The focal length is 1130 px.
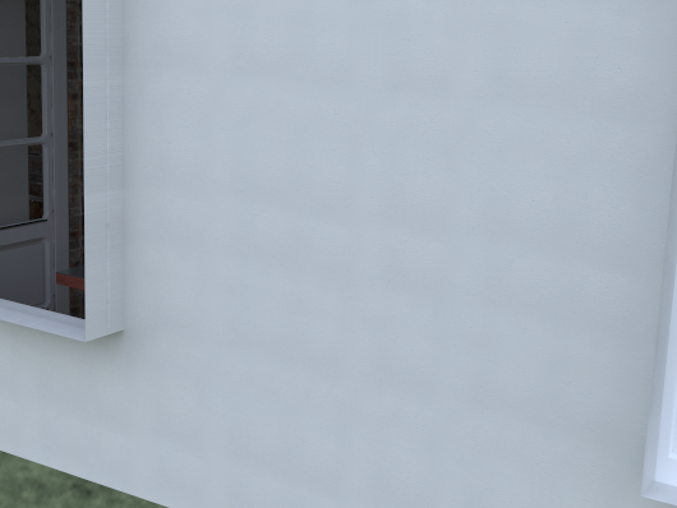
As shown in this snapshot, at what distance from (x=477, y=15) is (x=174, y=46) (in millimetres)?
1246

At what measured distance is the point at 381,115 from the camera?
3764mm

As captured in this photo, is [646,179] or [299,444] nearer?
[646,179]

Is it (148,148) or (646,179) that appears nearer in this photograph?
(646,179)

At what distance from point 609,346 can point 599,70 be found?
848 millimetres

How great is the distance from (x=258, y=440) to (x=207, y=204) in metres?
0.91

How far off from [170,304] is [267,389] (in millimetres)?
530

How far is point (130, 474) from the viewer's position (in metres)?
4.72

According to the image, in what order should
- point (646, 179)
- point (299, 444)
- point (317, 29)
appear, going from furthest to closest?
point (299, 444) → point (317, 29) → point (646, 179)

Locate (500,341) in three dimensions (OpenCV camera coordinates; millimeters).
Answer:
(527, 285, 3664)

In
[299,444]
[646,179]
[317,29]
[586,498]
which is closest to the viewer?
[646,179]

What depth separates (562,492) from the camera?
143 inches

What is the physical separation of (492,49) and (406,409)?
50.1 inches

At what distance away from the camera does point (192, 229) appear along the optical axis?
170 inches

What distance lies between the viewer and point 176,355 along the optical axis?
4.46 m

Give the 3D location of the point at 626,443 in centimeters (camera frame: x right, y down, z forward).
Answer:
(90, 59, 348)

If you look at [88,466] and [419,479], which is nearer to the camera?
[419,479]

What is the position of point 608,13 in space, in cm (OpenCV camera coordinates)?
(80, -71, 327)

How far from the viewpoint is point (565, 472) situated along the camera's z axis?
362cm

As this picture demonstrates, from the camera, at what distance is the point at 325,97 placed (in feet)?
12.7

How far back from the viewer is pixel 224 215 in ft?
13.8

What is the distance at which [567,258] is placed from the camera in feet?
11.4

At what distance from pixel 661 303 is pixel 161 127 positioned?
6.79 ft
